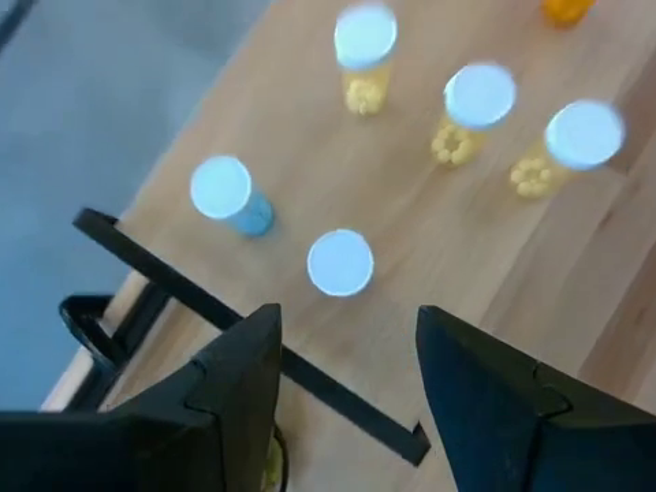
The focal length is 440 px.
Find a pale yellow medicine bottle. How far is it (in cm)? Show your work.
Location: (582, 142)
Opposite edges: (545, 131), (585, 170)
Apparent size = √((585 − 545)² + (170 − 131)²) = 56 px
Real size ≈ 2.2 cm
Distance = focal length × real size / apparent size = 440 × 2.2 / 56 = 17.3 cm
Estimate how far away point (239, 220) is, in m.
0.201
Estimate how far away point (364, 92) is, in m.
0.227
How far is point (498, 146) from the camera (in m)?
0.233
